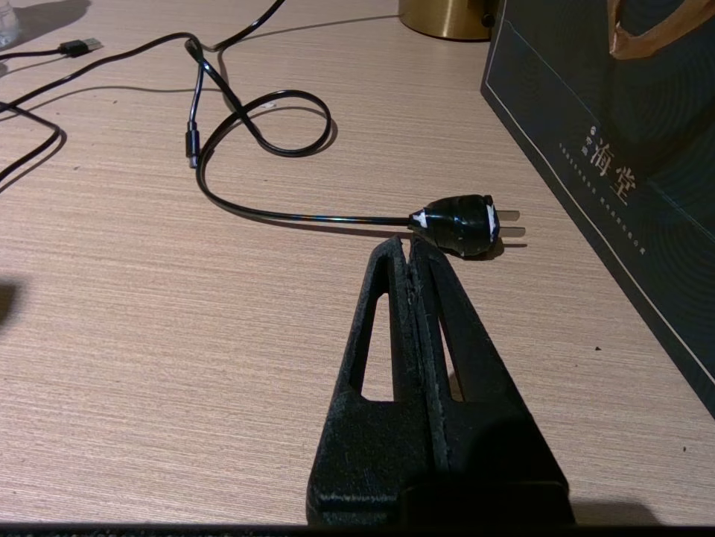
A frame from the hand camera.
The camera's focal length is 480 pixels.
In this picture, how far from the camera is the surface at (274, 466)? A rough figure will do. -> 7 in.
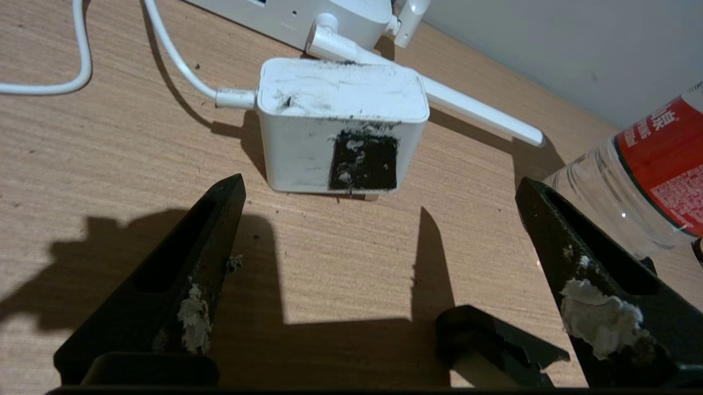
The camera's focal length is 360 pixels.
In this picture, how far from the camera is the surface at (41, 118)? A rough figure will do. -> 5 in.
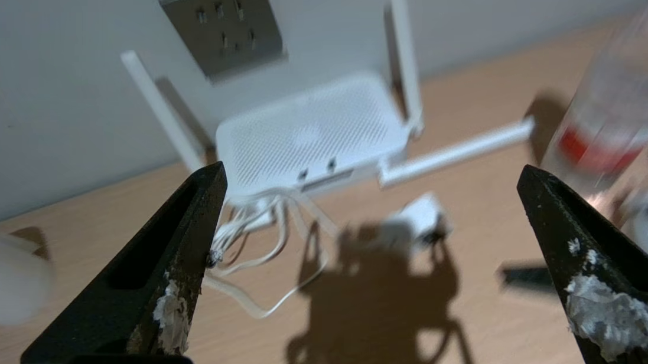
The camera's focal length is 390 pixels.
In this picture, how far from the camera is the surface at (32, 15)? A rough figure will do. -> 13 in.
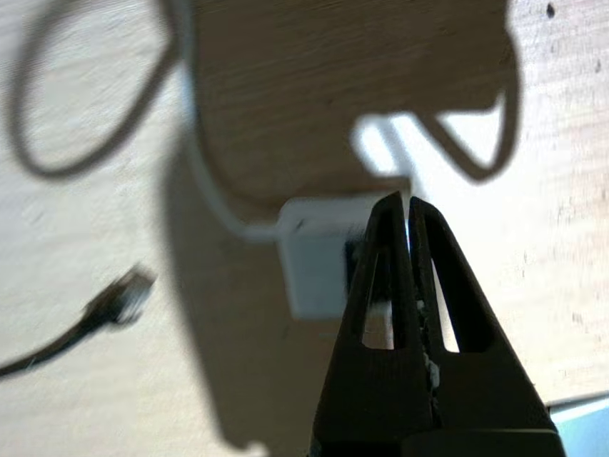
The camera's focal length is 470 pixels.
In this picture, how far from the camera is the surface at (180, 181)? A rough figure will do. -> 8 in.
